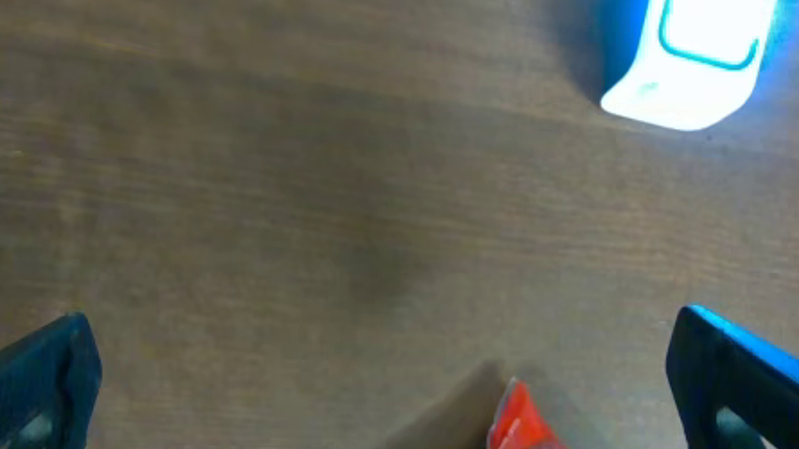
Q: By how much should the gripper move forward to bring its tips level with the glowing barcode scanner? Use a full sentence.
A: The fingertips would draw level with the glowing barcode scanner after a forward move of 31.4cm.
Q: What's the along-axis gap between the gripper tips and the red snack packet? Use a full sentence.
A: Looking down the gripper's axis, the fingertips are behind the red snack packet by 17.4cm.
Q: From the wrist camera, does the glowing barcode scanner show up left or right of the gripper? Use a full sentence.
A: Relative to the gripper, the glowing barcode scanner is on the right.
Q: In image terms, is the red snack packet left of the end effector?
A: No
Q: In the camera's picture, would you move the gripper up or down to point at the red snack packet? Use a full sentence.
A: Going by the hand-eye camera, the hand must shift toward the red snack packet down.
